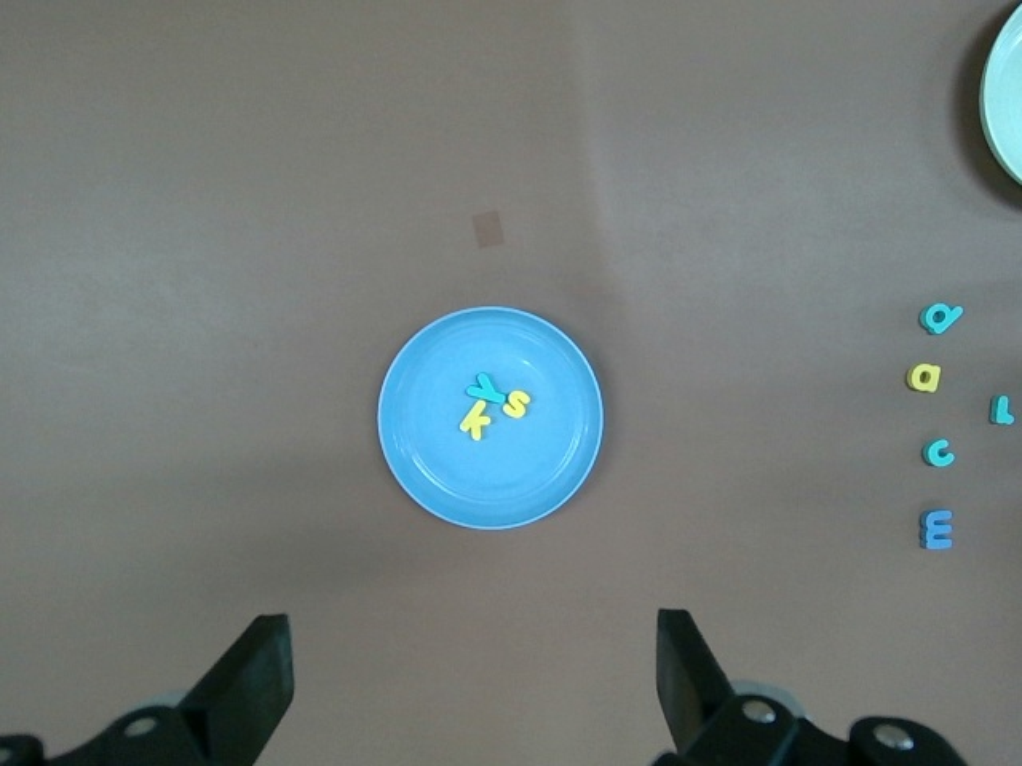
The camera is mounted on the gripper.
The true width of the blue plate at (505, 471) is twenty centimetres.
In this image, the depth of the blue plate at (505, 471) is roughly fifty-seven centimetres.
